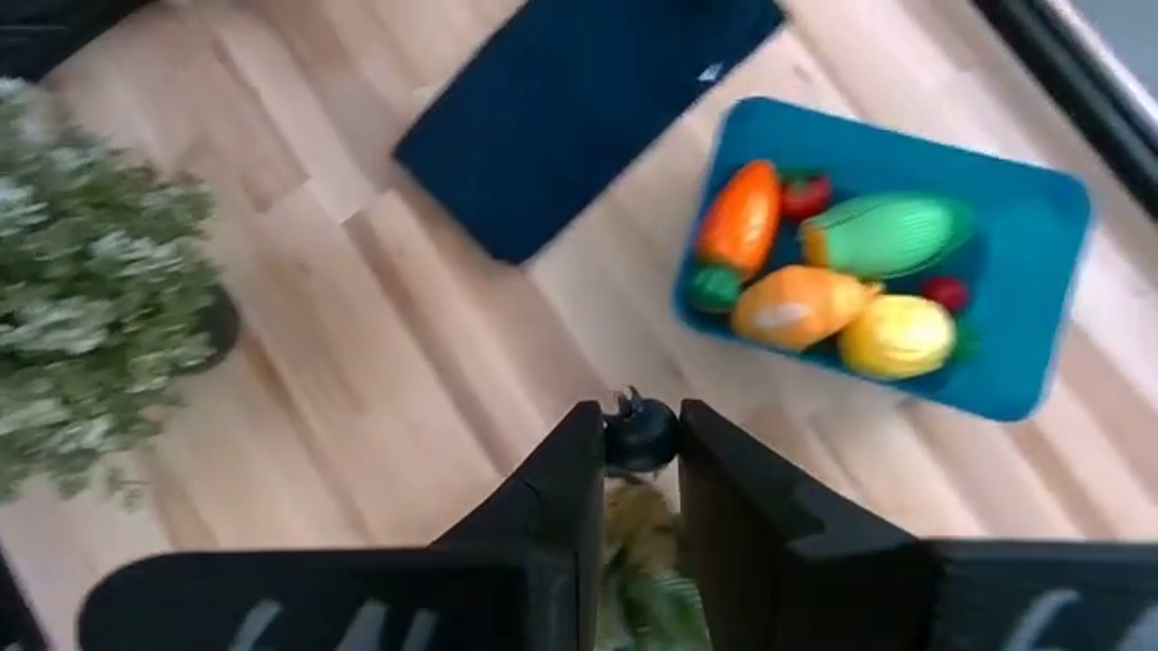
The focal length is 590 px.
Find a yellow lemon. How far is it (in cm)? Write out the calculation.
Pixel: (898, 339)
Opposite edges: (838, 334), (955, 341)
Apparent size = √((955 - 838)² + (341 - 334)²) = 117 px
Real size ≈ 6.0 cm
Distance = focal length × real size / apparent size = 590 × 6.0 / 117 = 30.3 cm
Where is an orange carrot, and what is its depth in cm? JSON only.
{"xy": [742, 214], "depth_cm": 33.1}
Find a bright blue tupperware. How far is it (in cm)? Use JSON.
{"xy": [1014, 235], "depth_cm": 32.7}
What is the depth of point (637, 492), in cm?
28.7
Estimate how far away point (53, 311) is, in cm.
22.1
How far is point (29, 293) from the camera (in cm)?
22.1
